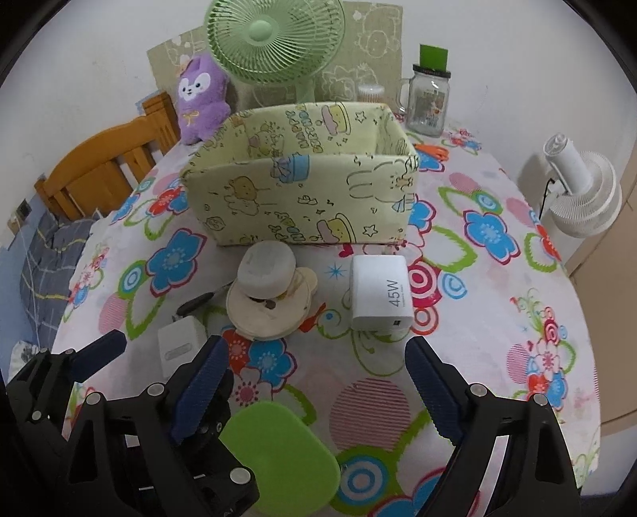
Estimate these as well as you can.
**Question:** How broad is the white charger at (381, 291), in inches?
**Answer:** approx. 1.8 inches

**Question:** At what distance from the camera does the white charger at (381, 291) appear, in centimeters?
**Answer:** approx. 17.8 centimeters

